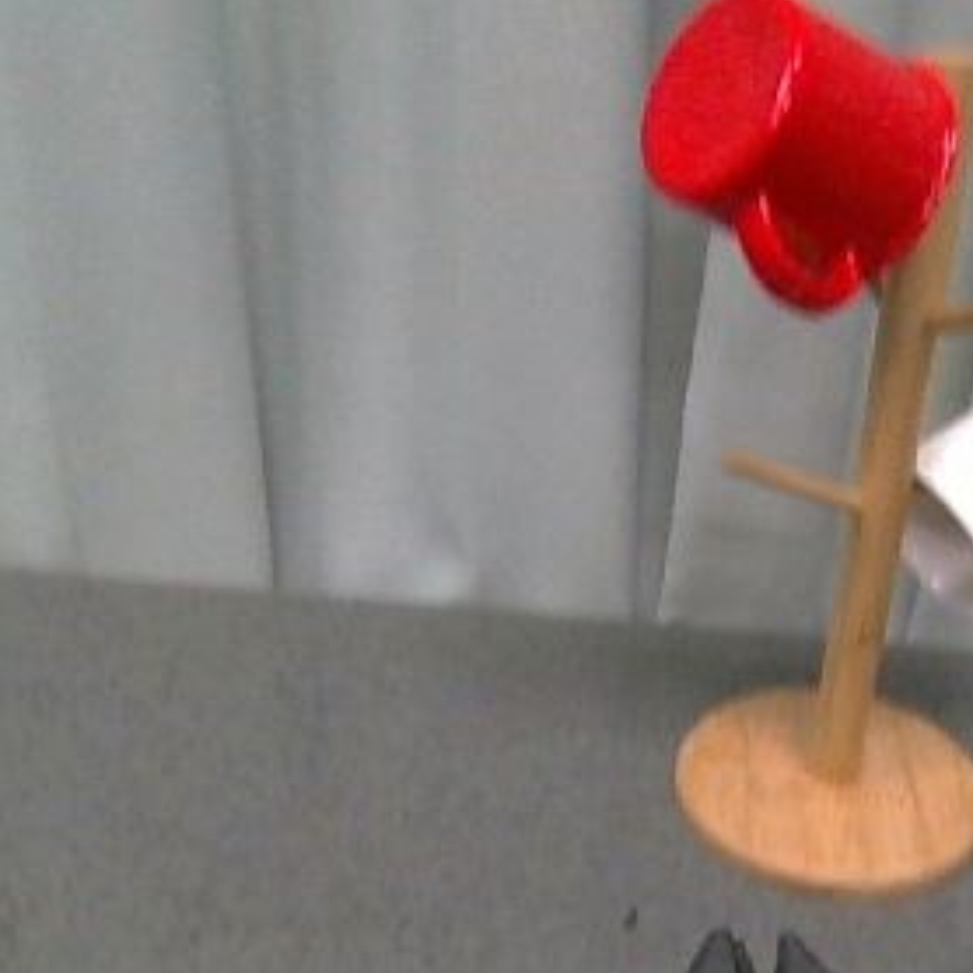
Considering only width, is the red mug narrow enough to pass between fingers opened to 7 cm?
A. Yes
B. No
B.
Which lateral direction should the red mug be displaced in so that it is horizontally centred in the frame, the camera remaining stationary?
A. left
B. right
A.
